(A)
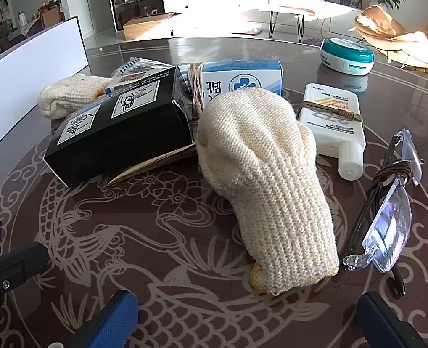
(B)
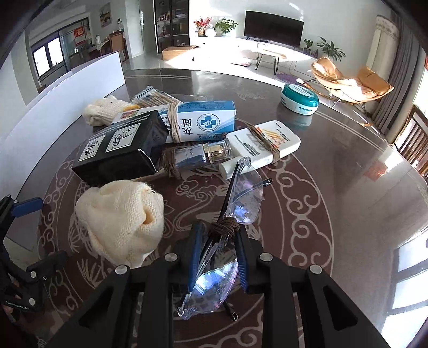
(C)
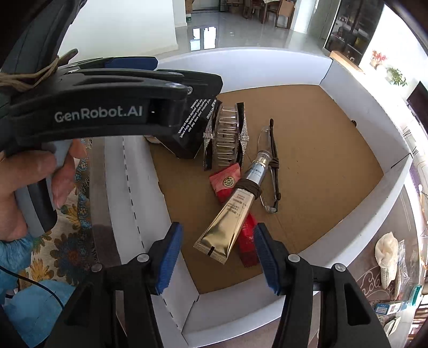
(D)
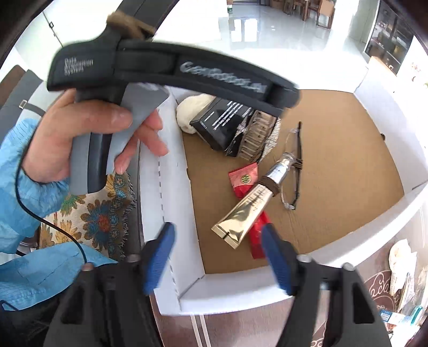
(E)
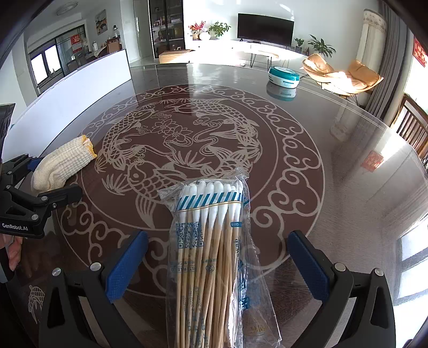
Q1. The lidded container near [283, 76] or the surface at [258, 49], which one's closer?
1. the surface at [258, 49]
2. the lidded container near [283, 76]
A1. 2.

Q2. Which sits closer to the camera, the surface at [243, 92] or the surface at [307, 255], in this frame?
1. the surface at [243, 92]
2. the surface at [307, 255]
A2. 2.

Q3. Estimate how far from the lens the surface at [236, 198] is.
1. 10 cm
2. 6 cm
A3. 1.

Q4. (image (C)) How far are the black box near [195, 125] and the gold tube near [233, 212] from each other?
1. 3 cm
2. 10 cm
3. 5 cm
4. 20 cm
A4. 2.

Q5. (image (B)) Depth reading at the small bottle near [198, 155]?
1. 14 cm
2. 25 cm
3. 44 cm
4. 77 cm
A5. 1.

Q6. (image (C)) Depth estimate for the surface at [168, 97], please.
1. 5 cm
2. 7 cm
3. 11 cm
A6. 1.

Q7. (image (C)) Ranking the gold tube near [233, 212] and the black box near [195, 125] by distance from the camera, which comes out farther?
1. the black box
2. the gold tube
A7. 1.

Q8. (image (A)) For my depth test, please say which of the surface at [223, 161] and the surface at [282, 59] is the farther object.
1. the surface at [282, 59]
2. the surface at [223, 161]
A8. 1.

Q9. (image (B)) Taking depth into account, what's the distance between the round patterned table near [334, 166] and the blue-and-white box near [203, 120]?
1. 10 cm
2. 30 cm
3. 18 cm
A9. 3.

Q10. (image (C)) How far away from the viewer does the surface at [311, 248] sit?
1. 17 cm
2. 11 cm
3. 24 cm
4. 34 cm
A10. 1.

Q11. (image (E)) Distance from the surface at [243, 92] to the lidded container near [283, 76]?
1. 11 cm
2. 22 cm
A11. 1.

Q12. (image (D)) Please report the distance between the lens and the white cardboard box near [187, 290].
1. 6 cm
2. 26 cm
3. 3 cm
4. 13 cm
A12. 4.

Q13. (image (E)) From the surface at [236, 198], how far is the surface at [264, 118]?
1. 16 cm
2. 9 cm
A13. 1.

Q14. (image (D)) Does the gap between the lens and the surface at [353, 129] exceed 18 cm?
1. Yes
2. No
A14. 1.

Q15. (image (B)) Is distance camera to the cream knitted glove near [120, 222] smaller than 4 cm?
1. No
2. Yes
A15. 1.

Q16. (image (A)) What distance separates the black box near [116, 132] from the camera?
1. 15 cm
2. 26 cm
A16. 1.

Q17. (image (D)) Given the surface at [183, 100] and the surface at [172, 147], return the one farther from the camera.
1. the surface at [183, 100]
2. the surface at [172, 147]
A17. 1.

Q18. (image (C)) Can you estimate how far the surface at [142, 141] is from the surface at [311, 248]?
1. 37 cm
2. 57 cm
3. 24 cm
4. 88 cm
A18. 3.

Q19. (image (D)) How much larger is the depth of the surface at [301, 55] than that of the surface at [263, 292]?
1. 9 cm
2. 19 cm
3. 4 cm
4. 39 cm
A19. 1.

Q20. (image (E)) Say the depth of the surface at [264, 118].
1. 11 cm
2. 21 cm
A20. 2.

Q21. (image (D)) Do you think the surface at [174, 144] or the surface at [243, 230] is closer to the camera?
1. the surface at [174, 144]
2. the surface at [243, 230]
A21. 2.

